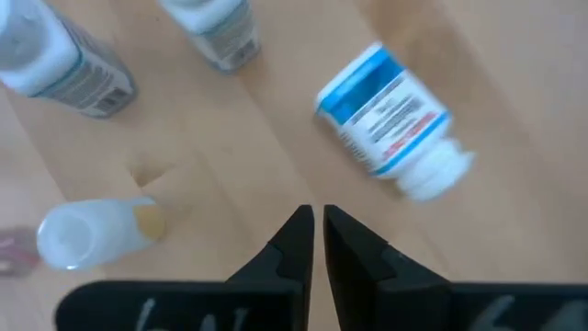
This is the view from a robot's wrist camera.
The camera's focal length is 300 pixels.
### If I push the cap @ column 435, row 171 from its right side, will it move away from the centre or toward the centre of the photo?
Toward the centre.

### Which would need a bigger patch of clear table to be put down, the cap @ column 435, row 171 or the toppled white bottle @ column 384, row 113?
The toppled white bottle.

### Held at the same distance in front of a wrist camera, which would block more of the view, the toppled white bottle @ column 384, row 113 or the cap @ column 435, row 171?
The toppled white bottle.

